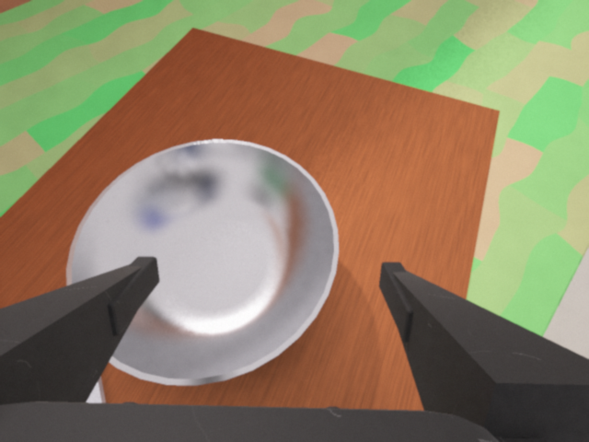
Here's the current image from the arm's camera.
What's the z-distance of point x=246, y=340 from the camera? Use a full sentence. The z-distance from the camera to point x=246, y=340 is 20.6 cm.
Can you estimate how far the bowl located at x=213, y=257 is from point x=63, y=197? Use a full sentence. A string stretched from point x=63, y=197 to the bowl located at x=213, y=257 would measure 14.5 cm.
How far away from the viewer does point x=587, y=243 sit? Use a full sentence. Point x=587, y=243 lies at roughly 26.0 cm from the camera.
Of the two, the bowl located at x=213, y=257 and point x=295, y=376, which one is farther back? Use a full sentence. Out of the bowl located at x=213, y=257 and point x=295, y=376, the one further from the camera is the bowl located at x=213, y=257.
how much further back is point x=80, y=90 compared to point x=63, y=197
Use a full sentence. The distance from the camera to point x=80, y=90 exceeds that to point x=63, y=197 by 6.7 cm.
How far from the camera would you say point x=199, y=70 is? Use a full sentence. The distance from the camera to point x=199, y=70 is 36.2 cm.
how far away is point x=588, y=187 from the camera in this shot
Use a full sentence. Point x=588, y=187 sits 28.7 cm from the camera.
